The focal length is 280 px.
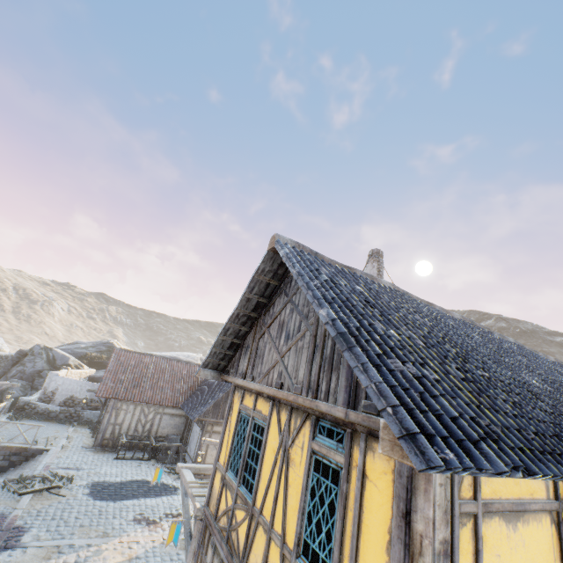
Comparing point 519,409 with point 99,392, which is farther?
point 99,392

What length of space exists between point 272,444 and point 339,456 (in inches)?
74.4

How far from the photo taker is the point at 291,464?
4.48 metres

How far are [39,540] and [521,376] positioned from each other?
1428cm

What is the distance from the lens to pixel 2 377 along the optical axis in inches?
1160

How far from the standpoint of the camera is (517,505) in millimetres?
3166

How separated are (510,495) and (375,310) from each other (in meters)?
2.63

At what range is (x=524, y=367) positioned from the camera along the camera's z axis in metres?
6.41

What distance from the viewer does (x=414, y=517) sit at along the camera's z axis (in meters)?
2.70

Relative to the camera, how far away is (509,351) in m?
7.25

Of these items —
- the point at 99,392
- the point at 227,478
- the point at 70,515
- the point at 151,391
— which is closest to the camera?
the point at 227,478

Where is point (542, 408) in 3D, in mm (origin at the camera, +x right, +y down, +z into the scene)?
(3818, 1861, 4121)

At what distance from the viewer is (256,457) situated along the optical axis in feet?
17.9

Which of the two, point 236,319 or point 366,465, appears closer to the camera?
point 366,465

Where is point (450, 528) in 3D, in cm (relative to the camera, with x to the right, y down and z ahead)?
(160, 233, 265)

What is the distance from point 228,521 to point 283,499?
2163mm

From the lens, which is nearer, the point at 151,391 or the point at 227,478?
the point at 227,478

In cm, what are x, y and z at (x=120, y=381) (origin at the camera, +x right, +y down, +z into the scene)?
(-1109, 690, 1945)

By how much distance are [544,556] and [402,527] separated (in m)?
2.13

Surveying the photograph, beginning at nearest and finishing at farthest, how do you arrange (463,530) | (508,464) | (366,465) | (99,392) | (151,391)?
(508,464)
(463,530)
(366,465)
(99,392)
(151,391)

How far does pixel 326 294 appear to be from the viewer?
155 inches

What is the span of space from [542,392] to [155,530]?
13259 mm

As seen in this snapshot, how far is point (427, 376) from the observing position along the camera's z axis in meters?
3.06
